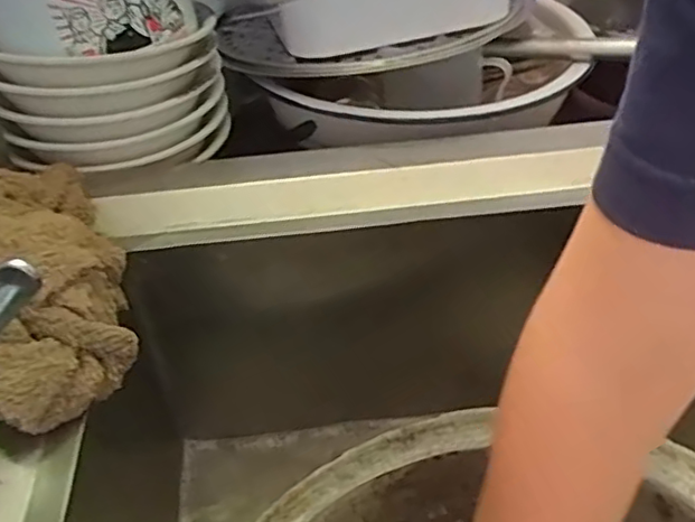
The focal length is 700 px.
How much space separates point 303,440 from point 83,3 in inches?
15.62

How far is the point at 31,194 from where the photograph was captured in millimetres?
462

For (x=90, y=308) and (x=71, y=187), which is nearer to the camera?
(x=90, y=308)

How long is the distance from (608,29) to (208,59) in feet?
1.315

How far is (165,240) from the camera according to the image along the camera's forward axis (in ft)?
1.659

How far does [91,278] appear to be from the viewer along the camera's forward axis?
1.325 ft

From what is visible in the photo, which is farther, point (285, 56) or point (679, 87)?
point (285, 56)

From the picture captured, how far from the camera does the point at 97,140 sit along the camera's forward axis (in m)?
0.544

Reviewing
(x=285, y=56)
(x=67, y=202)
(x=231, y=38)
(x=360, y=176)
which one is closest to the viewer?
(x=67, y=202)

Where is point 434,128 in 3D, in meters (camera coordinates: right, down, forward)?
(0.070, -0.106, 0.559)

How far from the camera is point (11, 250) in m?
0.384

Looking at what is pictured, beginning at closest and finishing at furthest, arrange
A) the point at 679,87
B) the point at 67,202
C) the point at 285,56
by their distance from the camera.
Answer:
the point at 679,87 → the point at 67,202 → the point at 285,56

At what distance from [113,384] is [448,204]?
0.867 feet

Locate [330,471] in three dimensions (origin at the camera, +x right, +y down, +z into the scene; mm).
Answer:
(-12, 155, 517)

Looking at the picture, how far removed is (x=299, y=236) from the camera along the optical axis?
50.2 centimetres

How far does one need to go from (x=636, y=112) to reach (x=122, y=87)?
407mm

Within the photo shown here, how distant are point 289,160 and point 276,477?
0.894 ft

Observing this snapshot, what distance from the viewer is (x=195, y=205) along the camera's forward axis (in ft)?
1.703

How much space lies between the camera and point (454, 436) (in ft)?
1.666

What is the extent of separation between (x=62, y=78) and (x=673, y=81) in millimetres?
438

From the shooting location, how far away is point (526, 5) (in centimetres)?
64.9

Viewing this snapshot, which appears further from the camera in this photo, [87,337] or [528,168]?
[528,168]

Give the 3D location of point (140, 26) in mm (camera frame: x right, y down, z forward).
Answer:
(-155, -176, 526)
